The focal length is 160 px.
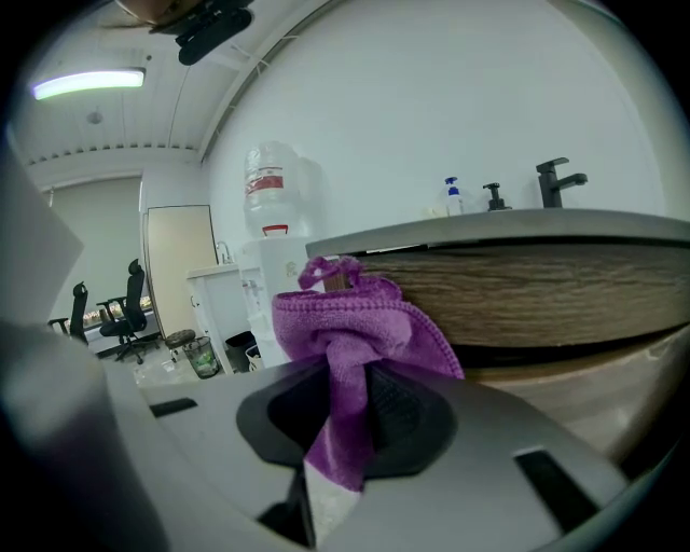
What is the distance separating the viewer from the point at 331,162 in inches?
25.40

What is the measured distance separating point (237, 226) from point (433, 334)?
1.70 m

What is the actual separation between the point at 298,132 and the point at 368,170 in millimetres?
565

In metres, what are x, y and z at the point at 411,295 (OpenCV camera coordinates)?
(0.038, 0.011, 0.092)

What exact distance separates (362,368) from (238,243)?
1644 mm

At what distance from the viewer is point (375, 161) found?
0.54 metres

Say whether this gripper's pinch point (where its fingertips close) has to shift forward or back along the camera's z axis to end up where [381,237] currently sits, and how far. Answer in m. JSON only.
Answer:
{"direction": "back", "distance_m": 0.019}

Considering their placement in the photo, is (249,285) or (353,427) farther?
(249,285)

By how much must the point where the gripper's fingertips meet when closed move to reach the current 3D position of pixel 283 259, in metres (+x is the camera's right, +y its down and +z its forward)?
(-0.247, -0.122, 0.523)

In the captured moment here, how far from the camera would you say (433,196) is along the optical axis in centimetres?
45.5

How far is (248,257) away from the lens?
2.050 ft

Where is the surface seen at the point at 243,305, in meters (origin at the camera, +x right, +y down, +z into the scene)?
(-0.820, 0.233, 1.164)

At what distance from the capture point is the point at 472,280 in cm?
6.7

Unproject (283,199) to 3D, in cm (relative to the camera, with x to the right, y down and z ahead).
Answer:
(-28.4, -34.4, 66.8)

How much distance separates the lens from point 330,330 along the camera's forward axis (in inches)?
3.70

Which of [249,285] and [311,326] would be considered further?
[249,285]

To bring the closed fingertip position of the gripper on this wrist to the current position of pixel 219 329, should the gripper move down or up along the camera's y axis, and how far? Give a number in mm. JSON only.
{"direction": "down", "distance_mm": 349}

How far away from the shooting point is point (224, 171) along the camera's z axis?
1.44 metres

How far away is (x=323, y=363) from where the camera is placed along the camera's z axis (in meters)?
0.09

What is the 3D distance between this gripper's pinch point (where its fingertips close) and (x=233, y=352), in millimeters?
1264

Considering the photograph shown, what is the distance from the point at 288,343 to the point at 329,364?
0.101ft

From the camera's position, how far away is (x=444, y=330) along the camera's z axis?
9.1cm

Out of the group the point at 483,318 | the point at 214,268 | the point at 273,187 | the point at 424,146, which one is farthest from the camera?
the point at 214,268

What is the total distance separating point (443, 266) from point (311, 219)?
788 mm

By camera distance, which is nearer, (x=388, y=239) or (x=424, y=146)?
(x=388, y=239)

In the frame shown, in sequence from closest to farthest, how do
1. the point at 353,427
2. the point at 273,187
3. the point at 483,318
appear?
the point at 483,318
the point at 353,427
the point at 273,187

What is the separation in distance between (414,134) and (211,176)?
9.318ft
